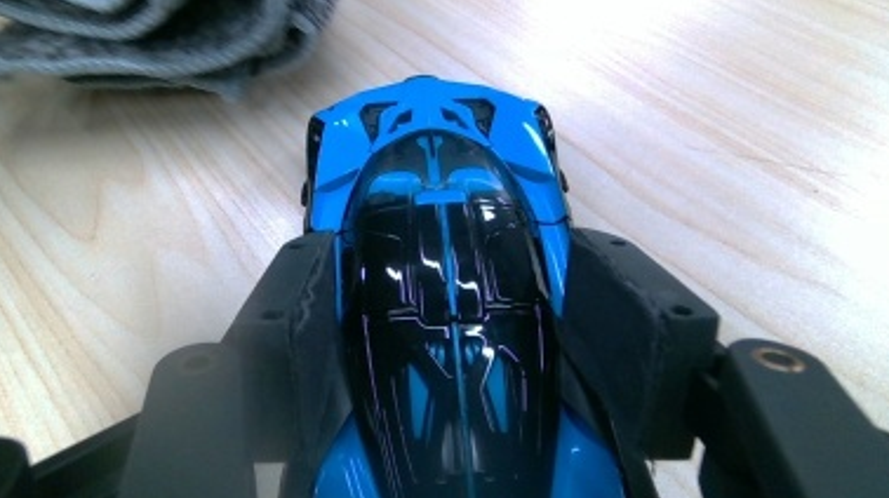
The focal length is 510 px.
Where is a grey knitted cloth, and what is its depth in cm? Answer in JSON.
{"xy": [125, 24], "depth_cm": 14.8}
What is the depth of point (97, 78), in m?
0.17
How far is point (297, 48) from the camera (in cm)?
16.8
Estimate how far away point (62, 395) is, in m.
0.13
